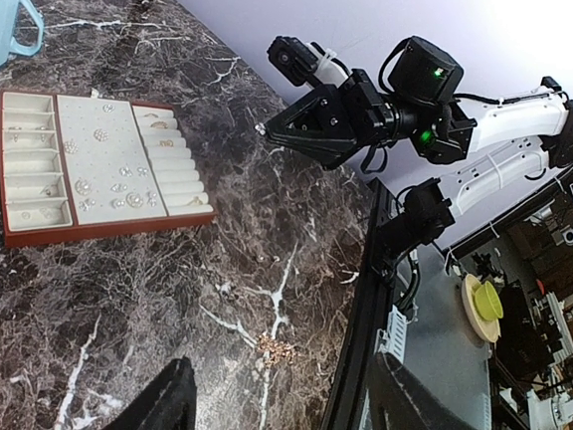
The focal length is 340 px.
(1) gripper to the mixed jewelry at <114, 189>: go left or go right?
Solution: Left.
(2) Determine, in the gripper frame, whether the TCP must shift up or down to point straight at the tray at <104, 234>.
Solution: Down.
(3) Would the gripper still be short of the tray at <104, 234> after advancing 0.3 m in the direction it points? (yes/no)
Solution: No.
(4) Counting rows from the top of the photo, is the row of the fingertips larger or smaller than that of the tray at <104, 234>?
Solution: Larger.
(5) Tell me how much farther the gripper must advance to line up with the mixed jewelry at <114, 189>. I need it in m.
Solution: About 0.196 m.
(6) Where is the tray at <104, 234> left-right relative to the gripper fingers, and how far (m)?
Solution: 0.152 m to the left.
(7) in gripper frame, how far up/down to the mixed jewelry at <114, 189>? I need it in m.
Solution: 0.025 m down.
